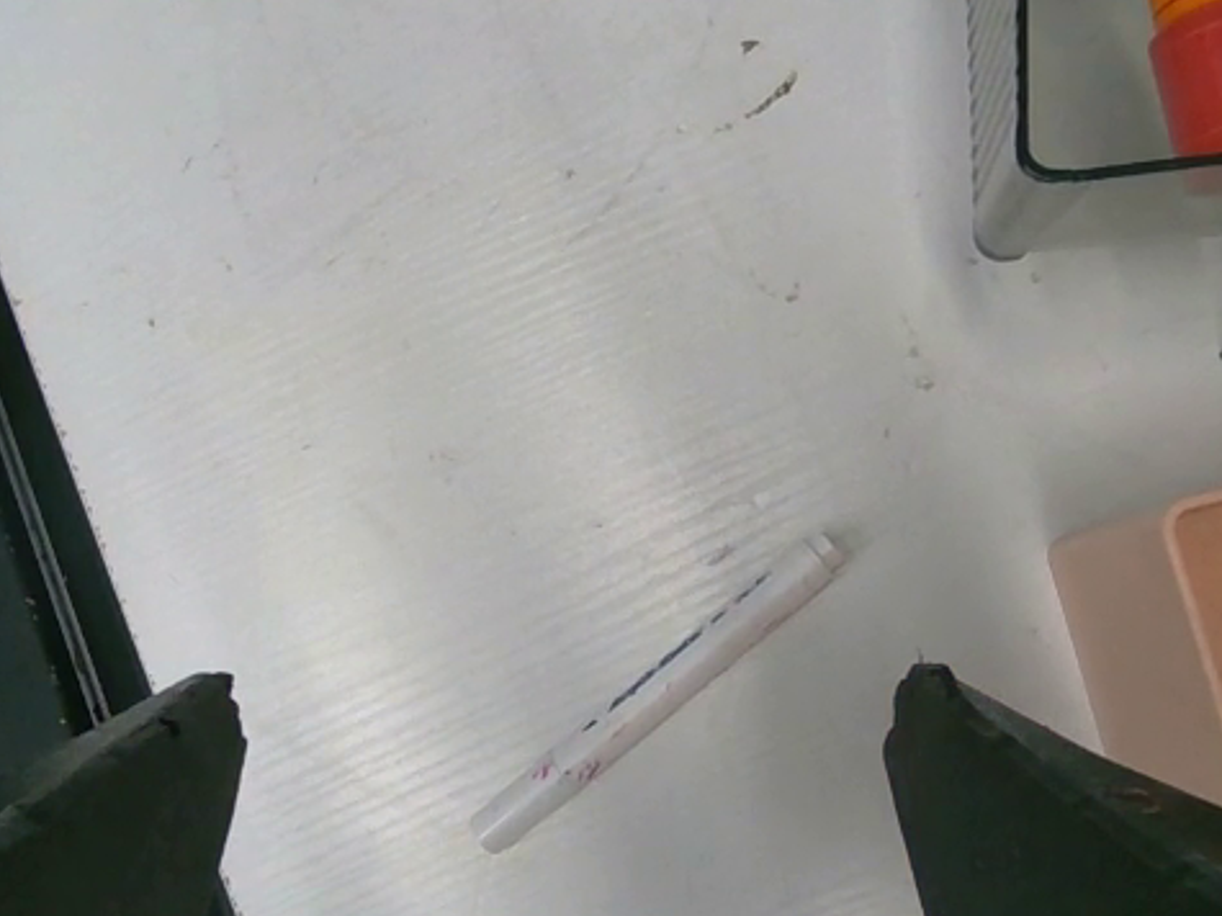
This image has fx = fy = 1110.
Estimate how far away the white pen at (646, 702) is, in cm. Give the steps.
Real size ≈ 12.4 cm
Opposite edges: (482, 840), (835, 545)
Size in pixels = √((835 − 482)² + (840 − 545)²) = 460 px
Depth = focal length × real size ÷ size in pixels = 1110 × 12.4 ÷ 460 = 29.9 cm
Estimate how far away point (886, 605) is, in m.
0.292
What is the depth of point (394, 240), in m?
0.322
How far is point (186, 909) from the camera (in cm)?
12.8
